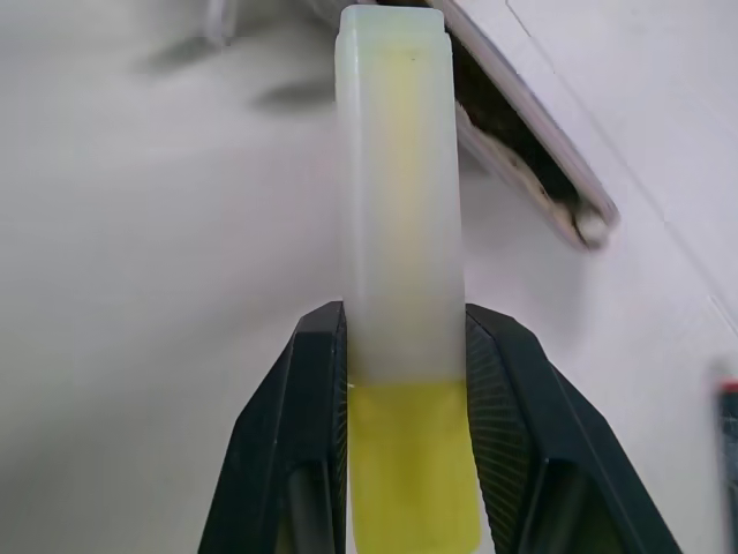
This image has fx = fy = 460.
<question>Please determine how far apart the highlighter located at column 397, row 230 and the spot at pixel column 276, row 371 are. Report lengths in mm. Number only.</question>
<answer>35</answer>
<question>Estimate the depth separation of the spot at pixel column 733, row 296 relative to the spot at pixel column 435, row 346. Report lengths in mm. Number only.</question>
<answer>178</answer>
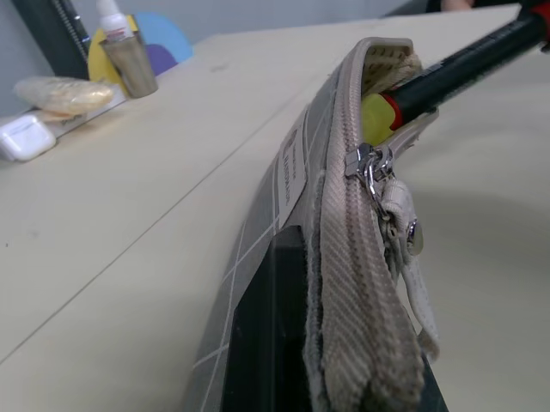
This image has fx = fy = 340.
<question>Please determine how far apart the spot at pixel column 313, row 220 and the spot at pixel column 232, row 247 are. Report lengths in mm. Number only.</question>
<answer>139</answer>
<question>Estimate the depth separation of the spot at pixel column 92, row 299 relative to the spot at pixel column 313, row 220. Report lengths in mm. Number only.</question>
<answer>125</answer>
